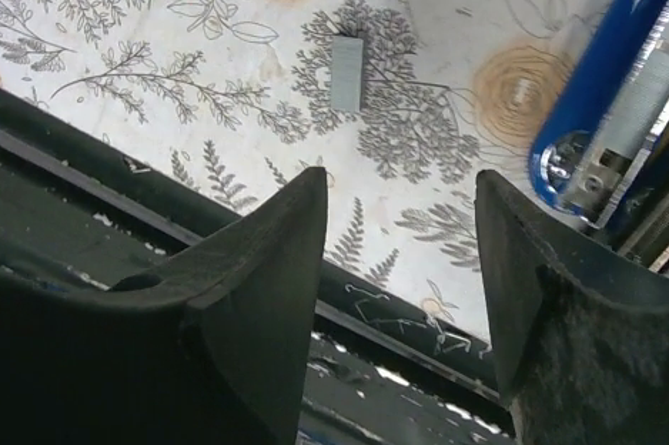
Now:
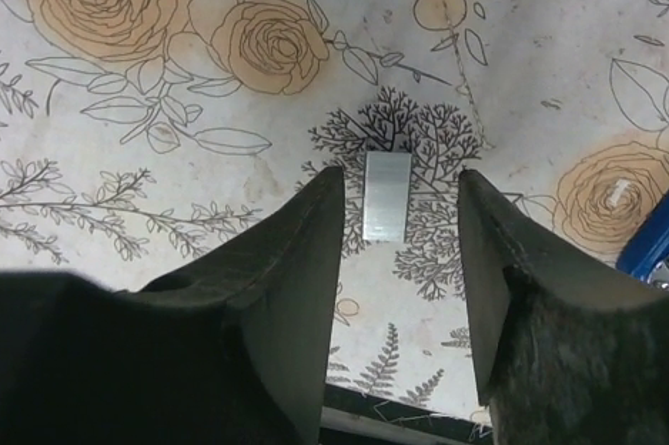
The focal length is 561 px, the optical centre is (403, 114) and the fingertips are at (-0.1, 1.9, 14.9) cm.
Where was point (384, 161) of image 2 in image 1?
[349, 51]
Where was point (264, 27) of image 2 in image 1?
out of view
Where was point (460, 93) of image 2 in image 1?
[400, 1]
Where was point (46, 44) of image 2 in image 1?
out of view
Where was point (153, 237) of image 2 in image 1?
[200, 105]
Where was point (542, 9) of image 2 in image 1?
out of view
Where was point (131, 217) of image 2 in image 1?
[189, 88]
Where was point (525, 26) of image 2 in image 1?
out of view
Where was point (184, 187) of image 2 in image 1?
[223, 66]
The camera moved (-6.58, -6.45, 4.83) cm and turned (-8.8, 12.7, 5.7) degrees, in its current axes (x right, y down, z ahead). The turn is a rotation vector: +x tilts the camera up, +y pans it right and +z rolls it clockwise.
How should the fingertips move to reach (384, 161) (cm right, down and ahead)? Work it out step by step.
In image 1: (349, 51)
Lens distortion: small
With the camera's turn undone = (349, 51) rotated by (8.8, -12.7, -5.7) degrees = (204, -31)
Disparity in y = -31 - 161 = -192 px
Pixels from centre = -31 - 114 = -145 px
Depth = (focal length × move down - pixels from centre × move ahead) / disparity = (561 × (-6.45) - (-145) × 4.83) / (-192) = (-3618.45 - (-700.35)) / (-192) = -2918.1 / (-192) = 15.2 cm
Right of the camera = (x - centre x) × depth / focal length = (384 - 403) × 15.2 / 561 = -0.5 cm
Down from the camera = (y - centre y) × depth / focal length = (161 - 114) × 15.2 / 561 = 1.3 cm
From the fingertips = (right, down, depth) - fingertips = (-0.5, 1.3, 15.2) - (-0.1, 1.9, 14.9) = (-0.4, -0.6, 0.3) cm
Between the fingers? maybe
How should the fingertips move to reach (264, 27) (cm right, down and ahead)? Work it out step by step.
In image 1: out of view, so can't triangulate
Depth by eye ≈ 13.6 cm
Right of the camera = (x - centre x) × depth / focal length = (264 - 403) × 13.6 / 561 = -3.4 cm
Down from the camera = (y - centre y) × depth / focal length = (27 - 114) × 13.6 / 561 = -2.1 cm
From the fingertips = (right, down, depth) - fingertips = (-3.4, -2.1, 13.6) - (-0.1, 1.9, 14.9) = (-3.3, -4.0, -1.3) cm
Between the fingers? no
